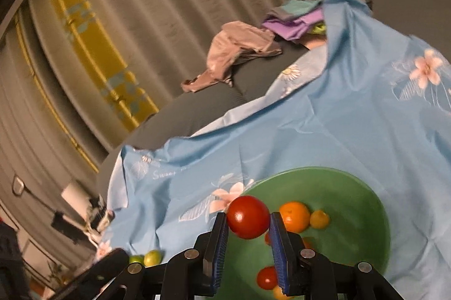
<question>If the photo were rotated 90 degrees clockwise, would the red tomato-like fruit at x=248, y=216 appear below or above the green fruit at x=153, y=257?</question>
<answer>Below</answer>
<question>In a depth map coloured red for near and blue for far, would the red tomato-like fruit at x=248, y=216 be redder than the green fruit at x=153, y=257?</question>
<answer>Yes</answer>
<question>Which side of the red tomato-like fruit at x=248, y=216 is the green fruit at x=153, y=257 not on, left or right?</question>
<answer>Right</answer>
